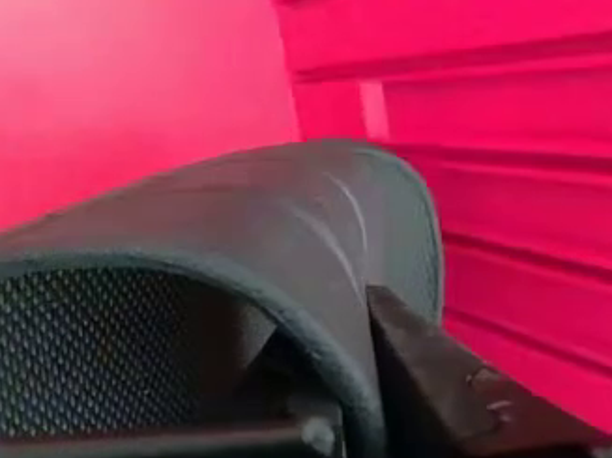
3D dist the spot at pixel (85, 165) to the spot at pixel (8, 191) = 3 centimetres
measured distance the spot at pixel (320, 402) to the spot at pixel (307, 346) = 1 centimetre
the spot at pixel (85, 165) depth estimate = 24 centimetres
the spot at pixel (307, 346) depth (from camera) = 7 centimetres
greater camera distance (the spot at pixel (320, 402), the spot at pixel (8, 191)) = the spot at pixel (8, 191)
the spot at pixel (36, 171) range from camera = 23 centimetres
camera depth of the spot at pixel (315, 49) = 25 centimetres
